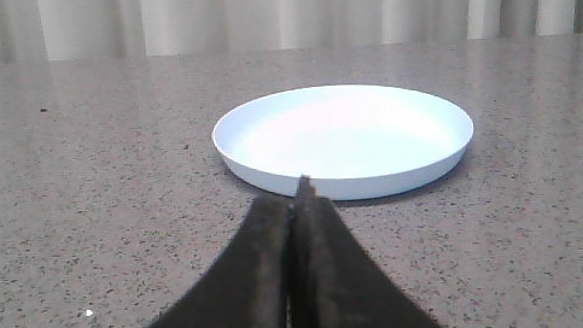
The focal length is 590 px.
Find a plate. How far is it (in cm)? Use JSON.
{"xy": [363, 140], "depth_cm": 44.7}
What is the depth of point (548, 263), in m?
0.287
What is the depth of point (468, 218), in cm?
33.1
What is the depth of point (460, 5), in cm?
75.4
